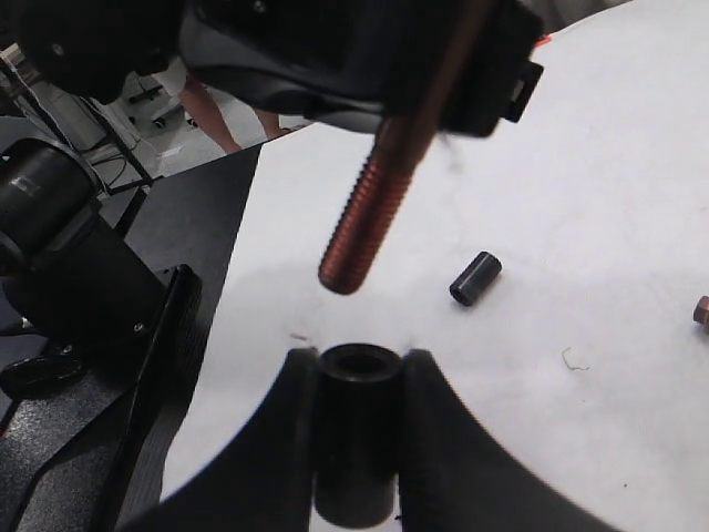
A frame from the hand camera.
From the lens, point 67,150 is about 16 in away.
distance from point 543,403 to the black cylindrical sleeve @ 357,438 is roughly 8 in
The camera sees the black cylindrical sleeve @ 357,438 at a depth of 4 in.
Of point 258,355 and point 543,403, the camera is farther from point 258,355.
Measured from the camera, the farther of point 247,453 and point 22,486 is point 22,486.
Seen from the camera, point 92,257 lies at a depth of 17 in.
